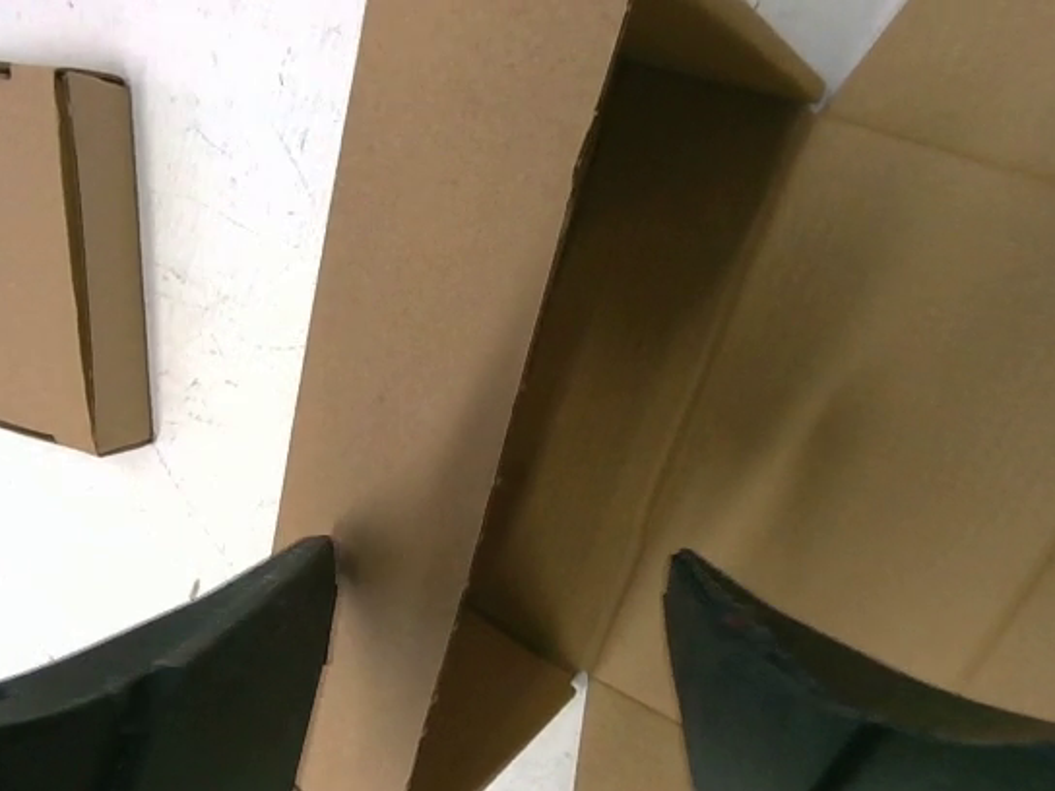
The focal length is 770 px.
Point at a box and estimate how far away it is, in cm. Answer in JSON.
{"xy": [26, 154], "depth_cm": 24.8}
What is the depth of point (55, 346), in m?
0.27
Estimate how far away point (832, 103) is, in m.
0.17
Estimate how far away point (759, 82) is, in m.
0.16
